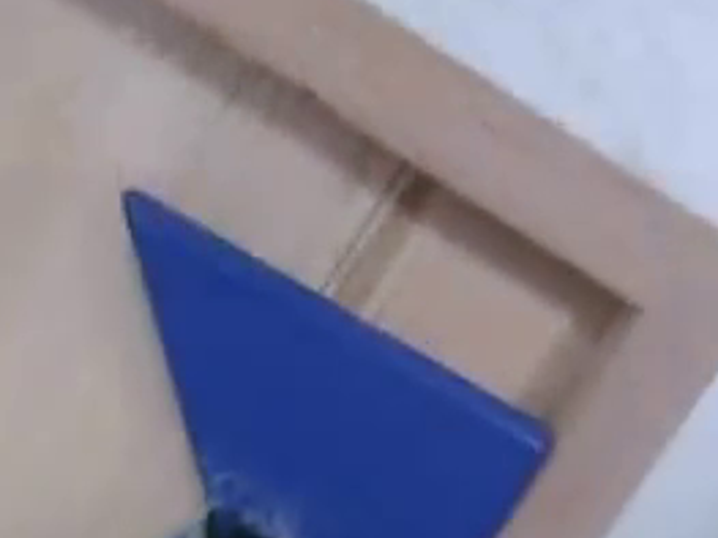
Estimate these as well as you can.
What's the z-distance of the surface at (227, 20) from the camera? Tell me briefly. -> It's about 11.9 cm away.
What's the depth to the surface at (189, 64)? Tell me briefly. -> The surface at (189, 64) sits about 12.0 cm away.
camera to the surface at (257, 189) distance pls
Tell me briefly. -> About 12.2 cm.
If I'm looking through this camera, how far away is the surface at (211, 12)? Tell me briefly. -> 11.9 cm, roughly.
